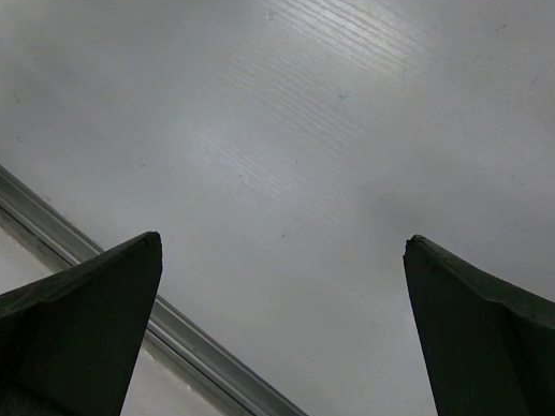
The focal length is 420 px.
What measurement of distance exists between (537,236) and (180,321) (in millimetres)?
320

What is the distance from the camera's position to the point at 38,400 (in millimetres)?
84

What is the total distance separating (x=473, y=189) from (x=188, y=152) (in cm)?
22.6

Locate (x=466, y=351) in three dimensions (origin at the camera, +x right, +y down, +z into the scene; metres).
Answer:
(0.043, 0.032, 0.094)

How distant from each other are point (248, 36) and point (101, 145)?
0.596 ft

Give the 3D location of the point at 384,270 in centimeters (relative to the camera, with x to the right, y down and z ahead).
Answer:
(8.1, 4.7, 31.6)

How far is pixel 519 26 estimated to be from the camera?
23.8 cm

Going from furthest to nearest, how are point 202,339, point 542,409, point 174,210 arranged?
point 202,339, point 174,210, point 542,409

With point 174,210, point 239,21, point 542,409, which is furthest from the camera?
point 174,210

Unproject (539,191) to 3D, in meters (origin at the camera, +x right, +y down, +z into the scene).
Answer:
(0.166, -0.010, 0.258)

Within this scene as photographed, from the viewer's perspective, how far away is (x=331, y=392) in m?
0.369

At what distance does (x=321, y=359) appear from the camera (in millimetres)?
362

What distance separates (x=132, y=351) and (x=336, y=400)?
28.5 cm

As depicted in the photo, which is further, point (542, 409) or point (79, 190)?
point (79, 190)

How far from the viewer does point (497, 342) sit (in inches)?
3.09

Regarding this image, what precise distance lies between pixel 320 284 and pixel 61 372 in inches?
10.41

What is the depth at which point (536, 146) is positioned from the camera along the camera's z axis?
25.1 centimetres

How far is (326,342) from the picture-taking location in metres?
0.355

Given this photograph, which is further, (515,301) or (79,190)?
(79,190)

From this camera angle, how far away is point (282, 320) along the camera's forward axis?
36.8cm

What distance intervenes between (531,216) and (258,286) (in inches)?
8.59

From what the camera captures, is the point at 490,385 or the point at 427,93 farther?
the point at 427,93

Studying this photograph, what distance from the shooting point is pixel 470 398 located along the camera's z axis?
0.092 metres
